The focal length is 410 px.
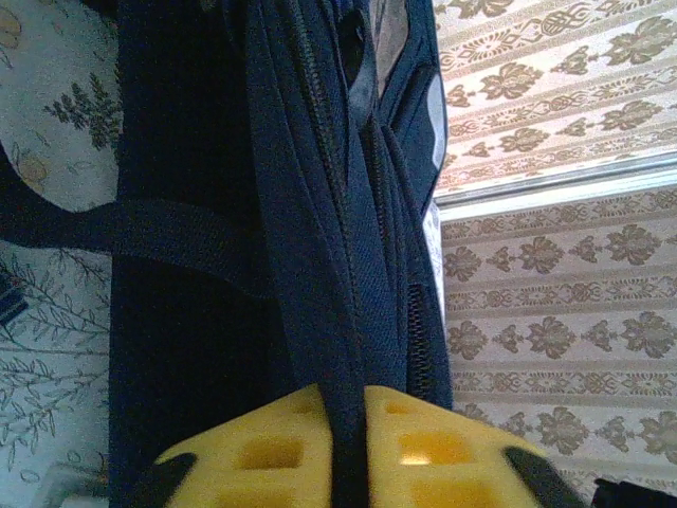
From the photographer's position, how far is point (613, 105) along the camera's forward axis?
534mm

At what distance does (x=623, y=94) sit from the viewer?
514 millimetres

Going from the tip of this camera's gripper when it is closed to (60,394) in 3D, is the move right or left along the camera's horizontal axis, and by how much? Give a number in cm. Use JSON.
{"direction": "left", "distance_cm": 11.5}

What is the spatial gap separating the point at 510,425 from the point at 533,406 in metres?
0.049

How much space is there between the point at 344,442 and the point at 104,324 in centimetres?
15.5

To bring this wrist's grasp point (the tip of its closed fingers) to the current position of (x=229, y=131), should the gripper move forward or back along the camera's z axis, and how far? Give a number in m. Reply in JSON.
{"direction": "forward", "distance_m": 0.074}

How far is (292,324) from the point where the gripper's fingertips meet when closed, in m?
0.025

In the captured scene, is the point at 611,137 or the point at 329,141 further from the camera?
the point at 611,137

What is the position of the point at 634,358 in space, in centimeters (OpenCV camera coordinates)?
(43.7, 15.5, 61.0)

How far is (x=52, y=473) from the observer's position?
159mm

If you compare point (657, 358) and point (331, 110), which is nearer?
point (331, 110)

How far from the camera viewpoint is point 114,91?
20.3 centimetres

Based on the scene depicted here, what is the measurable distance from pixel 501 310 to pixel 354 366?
0.703m

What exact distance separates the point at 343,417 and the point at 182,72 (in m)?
0.155

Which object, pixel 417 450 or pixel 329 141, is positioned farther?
pixel 329 141

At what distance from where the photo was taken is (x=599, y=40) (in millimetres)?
436

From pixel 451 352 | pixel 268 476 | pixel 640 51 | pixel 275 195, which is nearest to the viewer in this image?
pixel 268 476

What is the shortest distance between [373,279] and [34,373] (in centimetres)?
14.5

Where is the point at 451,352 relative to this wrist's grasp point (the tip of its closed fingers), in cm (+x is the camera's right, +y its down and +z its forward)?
(19.4, 14.2, 64.7)

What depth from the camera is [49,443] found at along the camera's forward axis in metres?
0.159

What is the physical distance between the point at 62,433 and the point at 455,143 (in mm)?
597

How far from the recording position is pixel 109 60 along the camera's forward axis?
7.98 inches

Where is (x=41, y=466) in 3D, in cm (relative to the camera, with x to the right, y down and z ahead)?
(-11.5, 8.1, 15.6)

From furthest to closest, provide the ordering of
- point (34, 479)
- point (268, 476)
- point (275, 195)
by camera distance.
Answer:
point (34, 479), point (275, 195), point (268, 476)

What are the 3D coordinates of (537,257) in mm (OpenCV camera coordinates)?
(341, 5, 714)

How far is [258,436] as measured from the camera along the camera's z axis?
0.232 ft

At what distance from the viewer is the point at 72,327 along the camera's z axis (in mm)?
172
